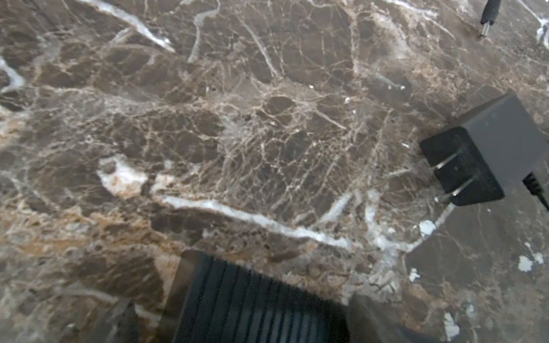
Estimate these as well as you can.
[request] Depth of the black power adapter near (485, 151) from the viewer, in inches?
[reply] approximately 6.1 in
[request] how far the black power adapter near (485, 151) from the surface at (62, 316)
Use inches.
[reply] approximately 7.0 in
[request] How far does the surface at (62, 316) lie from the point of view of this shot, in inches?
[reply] approximately 3.8 in
